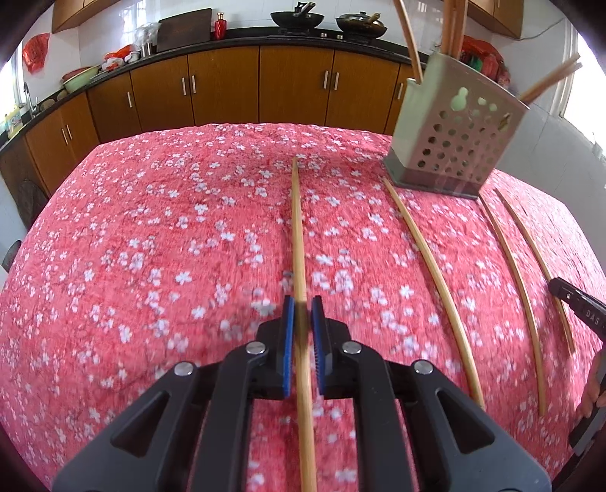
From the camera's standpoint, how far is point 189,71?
2.794 ft

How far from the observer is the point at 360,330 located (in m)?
0.125

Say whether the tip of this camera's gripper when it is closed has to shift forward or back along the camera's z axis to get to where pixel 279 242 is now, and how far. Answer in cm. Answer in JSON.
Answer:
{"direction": "forward", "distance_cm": 3.0}

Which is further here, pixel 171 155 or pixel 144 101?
pixel 144 101

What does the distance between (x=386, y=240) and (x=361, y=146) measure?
0.155 meters

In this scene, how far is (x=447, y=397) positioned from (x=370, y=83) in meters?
1.392

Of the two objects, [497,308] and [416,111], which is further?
[416,111]

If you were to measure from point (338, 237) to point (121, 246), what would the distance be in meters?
0.172

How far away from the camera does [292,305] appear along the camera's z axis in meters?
0.112

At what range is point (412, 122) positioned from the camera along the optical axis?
178 millimetres

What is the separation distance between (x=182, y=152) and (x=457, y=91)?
0.290 m

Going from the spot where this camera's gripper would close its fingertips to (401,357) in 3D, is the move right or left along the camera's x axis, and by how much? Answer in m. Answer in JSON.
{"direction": "right", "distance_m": 0.057}

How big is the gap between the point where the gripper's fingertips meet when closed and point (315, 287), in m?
0.017

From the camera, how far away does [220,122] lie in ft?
3.716

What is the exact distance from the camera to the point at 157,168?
210mm

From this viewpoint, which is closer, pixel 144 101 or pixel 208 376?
pixel 208 376

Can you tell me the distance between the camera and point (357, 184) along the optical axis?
214 millimetres

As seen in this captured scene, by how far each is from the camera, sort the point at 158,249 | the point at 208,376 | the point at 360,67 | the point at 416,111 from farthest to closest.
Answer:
the point at 360,67
the point at 416,111
the point at 158,249
the point at 208,376

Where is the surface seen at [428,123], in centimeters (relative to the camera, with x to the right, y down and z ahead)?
(11.1, -10.9, 16.2)

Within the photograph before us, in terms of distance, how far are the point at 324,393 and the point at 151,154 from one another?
30.3 centimetres

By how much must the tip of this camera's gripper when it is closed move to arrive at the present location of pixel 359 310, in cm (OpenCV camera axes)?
(3.4, 0.3, 0.2)

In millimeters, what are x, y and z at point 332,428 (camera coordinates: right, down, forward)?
(15, 90, 89)

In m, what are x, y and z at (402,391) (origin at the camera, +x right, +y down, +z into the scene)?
(0.035, 0.049, 0.063)

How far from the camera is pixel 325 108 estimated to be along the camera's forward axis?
1.137m

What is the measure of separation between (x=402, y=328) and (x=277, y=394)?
9.2cm

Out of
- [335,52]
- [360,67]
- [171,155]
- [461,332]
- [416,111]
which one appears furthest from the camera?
[360,67]

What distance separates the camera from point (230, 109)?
3.550ft
